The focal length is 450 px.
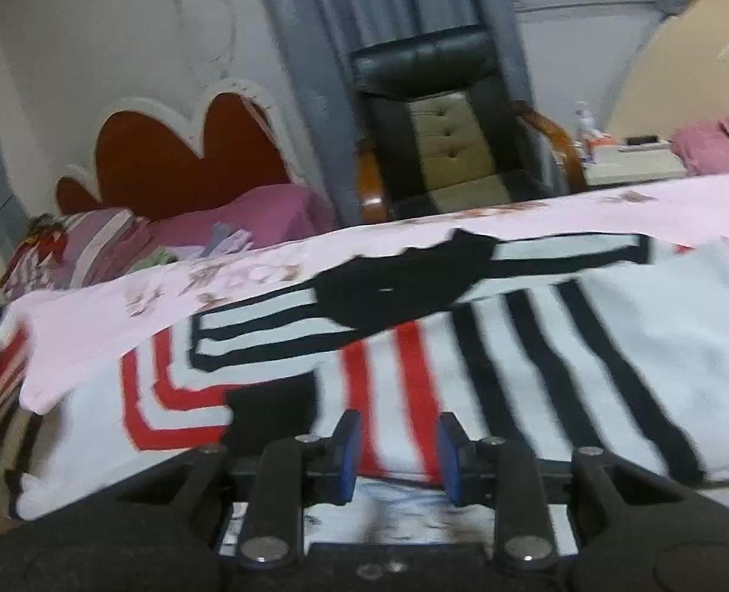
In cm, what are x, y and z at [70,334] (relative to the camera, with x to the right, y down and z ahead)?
(-39.2, 4.5, 49.5)

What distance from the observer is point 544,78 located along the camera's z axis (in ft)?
4.29

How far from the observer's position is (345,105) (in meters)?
1.40

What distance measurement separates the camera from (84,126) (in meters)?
1.66

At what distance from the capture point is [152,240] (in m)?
1.64

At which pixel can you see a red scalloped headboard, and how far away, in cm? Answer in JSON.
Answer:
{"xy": [188, 149], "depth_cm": 162.6}

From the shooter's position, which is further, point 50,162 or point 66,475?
point 50,162

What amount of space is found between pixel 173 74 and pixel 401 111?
0.98 m

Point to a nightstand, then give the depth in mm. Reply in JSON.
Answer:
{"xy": [632, 161], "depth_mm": 1196}

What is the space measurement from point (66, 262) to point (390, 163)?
3.960 ft

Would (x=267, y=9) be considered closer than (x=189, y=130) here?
Yes

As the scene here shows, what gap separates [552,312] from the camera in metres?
0.27

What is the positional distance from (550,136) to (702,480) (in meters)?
1.03

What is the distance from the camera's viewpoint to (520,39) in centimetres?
113.9

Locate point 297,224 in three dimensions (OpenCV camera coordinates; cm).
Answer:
(-23.0, -24.3, 148.6)

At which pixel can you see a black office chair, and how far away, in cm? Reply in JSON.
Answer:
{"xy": [446, 113], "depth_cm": 120.2}

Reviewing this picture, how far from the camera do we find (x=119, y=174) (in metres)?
1.73

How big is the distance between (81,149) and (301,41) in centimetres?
122.8

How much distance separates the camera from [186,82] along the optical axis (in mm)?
1511

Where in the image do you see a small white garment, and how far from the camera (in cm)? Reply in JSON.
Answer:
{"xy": [680, 365], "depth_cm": 19.1}
